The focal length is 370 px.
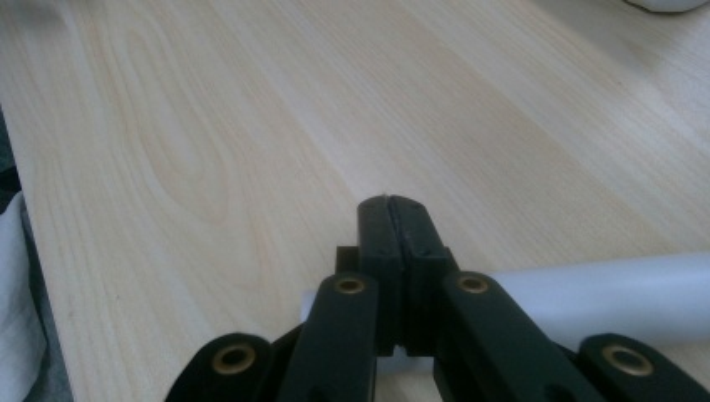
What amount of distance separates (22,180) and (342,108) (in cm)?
13.7

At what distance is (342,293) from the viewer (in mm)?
68

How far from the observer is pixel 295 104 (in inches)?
6.37

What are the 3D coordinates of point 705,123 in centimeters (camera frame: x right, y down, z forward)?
(14.5, -3.2, 14.9)

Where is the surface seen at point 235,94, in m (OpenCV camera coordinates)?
(-0.054, -0.048, 0.166)

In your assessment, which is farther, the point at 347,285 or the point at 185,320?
the point at 185,320

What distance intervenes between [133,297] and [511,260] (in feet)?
0.44

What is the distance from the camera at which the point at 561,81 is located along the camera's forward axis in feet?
0.53

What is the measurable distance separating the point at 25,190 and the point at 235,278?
0.10 metres

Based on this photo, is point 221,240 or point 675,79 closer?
point 221,240

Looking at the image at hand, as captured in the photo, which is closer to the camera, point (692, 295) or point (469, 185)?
point (692, 295)

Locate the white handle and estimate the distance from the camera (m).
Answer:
(603,293), 0.088 m

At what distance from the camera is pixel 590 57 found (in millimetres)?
167

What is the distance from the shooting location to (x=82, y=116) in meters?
0.16

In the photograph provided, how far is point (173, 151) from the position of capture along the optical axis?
0.15 m

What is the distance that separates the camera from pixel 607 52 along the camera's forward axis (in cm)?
16.8

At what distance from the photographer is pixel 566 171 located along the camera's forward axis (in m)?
0.14

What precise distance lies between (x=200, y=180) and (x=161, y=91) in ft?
0.18
